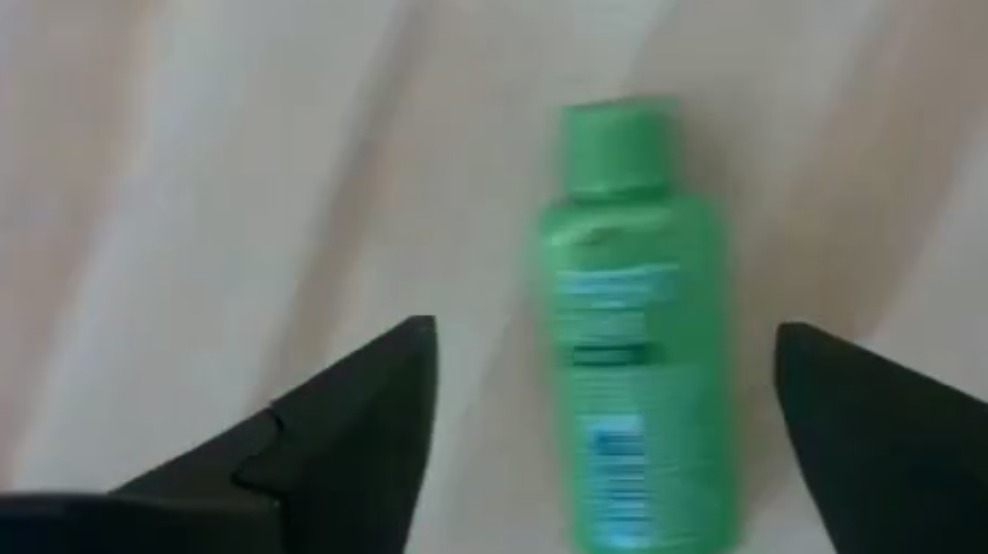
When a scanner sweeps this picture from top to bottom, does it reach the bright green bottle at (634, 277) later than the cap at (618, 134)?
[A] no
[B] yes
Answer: B
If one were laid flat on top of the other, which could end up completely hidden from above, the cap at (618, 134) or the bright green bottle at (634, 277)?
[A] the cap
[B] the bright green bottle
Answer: A
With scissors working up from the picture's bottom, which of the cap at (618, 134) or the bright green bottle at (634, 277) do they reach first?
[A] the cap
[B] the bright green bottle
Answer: B
